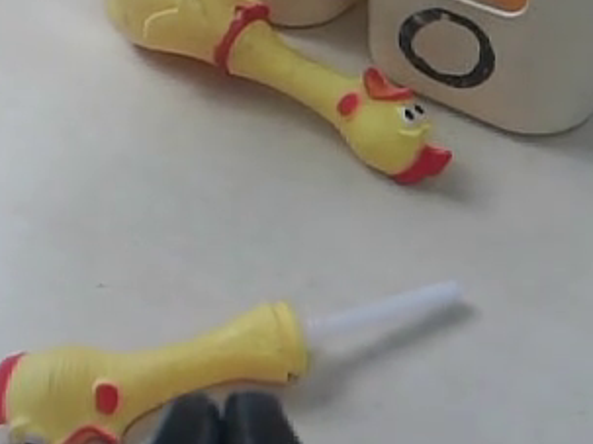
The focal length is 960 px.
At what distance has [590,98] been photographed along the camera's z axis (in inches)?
23.93

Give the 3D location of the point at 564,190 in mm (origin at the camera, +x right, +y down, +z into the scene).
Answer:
(159, -19, 591)

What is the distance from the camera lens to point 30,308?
1.739 feet

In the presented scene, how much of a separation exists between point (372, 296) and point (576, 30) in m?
0.185

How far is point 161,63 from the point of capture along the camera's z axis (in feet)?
2.194

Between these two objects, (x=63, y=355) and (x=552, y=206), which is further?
(x=552, y=206)

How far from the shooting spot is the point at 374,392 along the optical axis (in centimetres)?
49.8

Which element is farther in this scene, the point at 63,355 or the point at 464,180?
the point at 464,180

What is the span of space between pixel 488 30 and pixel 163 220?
0.220 m

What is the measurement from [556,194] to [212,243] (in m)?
0.207

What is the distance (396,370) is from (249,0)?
26.7cm

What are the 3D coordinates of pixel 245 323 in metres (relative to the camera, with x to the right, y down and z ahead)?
(-0.026, 0.052, 0.488)

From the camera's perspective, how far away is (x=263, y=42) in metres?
0.613

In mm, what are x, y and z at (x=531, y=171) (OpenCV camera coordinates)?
(142, -31, 602)

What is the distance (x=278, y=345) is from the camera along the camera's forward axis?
48.3 cm

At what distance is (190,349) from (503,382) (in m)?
0.160

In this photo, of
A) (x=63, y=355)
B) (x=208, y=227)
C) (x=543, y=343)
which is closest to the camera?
(x=63, y=355)

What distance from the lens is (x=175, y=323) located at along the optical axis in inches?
20.62

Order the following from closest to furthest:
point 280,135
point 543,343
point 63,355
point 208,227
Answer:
point 63,355
point 543,343
point 208,227
point 280,135

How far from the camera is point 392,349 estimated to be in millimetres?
516

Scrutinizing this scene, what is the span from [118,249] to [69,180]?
0.219 feet

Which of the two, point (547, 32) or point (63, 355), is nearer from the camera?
point (63, 355)

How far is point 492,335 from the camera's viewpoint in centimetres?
52.2
